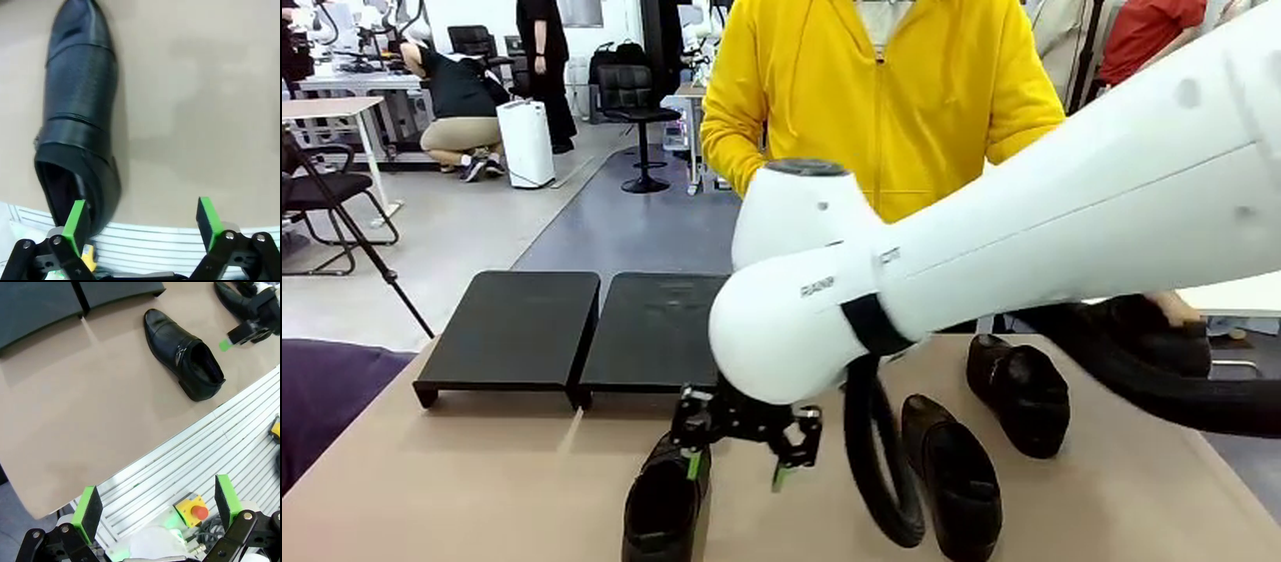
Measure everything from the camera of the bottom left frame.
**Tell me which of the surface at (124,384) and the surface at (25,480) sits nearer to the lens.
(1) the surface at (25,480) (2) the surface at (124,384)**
(1)

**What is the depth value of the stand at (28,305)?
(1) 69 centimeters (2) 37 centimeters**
(2)

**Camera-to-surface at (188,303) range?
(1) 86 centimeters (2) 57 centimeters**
(2)

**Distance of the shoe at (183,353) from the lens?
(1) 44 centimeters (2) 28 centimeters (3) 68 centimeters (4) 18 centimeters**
(1)

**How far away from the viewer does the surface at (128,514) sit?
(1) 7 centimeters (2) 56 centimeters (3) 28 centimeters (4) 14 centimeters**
(2)

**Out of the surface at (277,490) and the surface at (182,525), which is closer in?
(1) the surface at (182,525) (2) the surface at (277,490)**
(1)

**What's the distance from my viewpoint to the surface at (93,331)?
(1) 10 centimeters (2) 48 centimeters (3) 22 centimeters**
(2)

